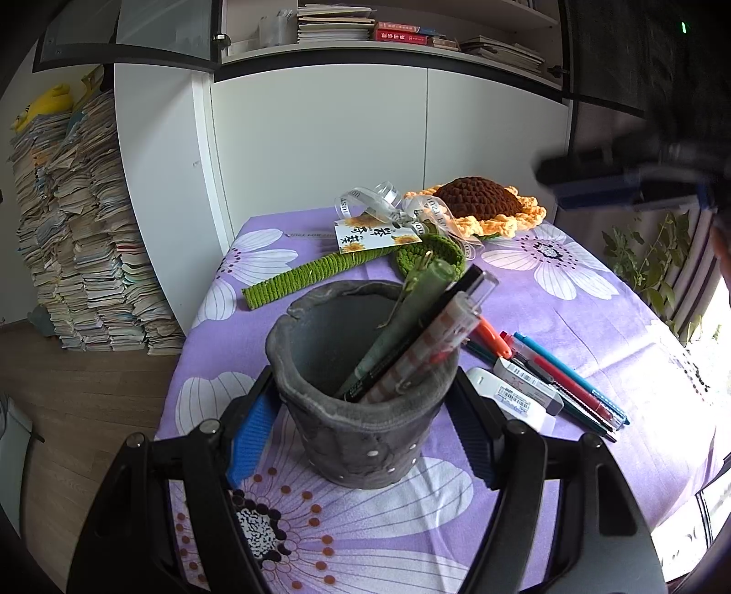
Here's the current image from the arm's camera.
- the white eraser @ <507, 396> z distance from camera: 0.161 meters.
- the crocheted sunflower @ <480, 206> z distance from camera: 0.319 meters.
- the checked pen @ <430, 343> z distance from camera: 0.087 meters.
- pixel <355, 253> z distance from camera: 0.297 meters.
- the purple flowered tablecloth @ <571, 320> z distance from camera: 0.242 meters.
- the grey felt pen holder @ <361, 411> z distance from camera: 0.078 meters.
